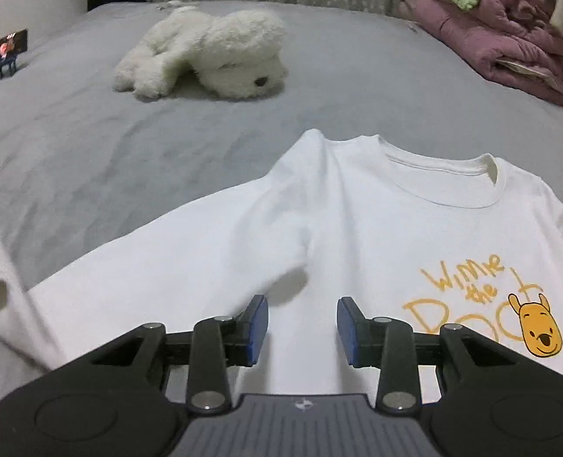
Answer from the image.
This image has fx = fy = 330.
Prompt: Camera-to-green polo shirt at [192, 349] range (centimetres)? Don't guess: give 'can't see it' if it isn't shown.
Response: can't see it

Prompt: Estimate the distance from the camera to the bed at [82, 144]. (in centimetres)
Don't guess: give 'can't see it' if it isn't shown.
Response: 32.1

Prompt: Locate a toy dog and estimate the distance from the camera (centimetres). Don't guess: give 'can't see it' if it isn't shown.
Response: [208, 52], 36.3 centimetres

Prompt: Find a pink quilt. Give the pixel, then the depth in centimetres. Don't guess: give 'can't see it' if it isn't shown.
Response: [532, 43], 55.3 centimetres

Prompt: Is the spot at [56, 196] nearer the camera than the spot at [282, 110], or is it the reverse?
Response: spot at [56, 196]

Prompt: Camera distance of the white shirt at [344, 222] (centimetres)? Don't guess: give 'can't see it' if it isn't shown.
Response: 24.4

